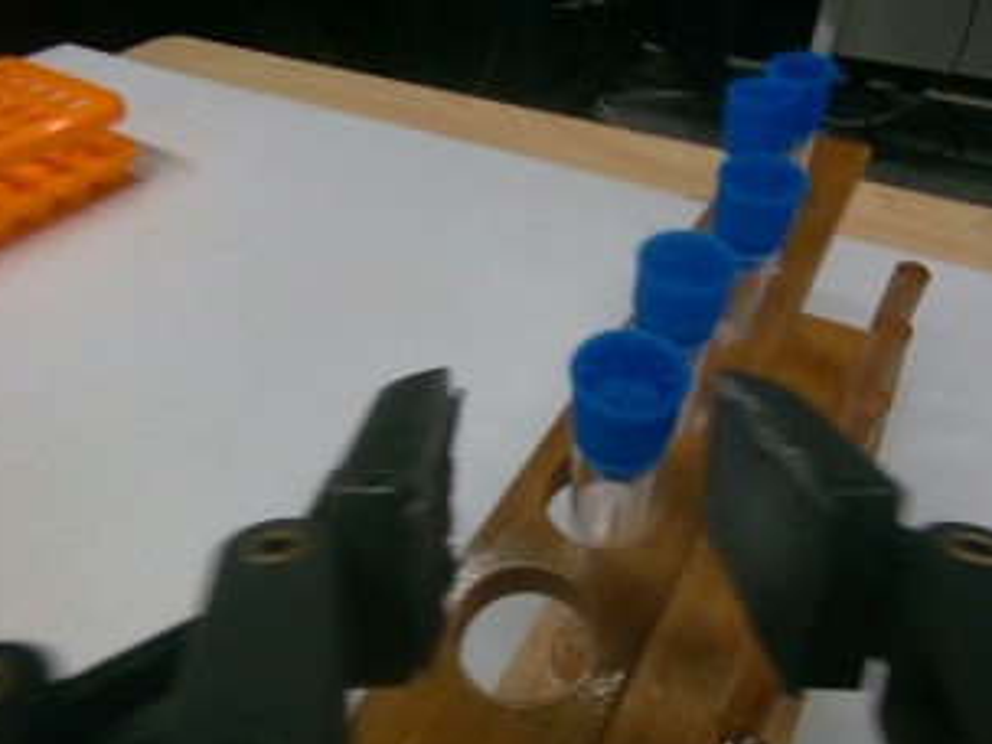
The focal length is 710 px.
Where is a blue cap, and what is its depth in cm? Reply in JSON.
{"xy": [631, 373], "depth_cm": 8.6}
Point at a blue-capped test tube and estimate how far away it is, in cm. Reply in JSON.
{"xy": [758, 194], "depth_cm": 14.0}
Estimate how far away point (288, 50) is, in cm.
153.8
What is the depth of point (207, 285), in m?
0.33
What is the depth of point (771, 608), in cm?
7.8
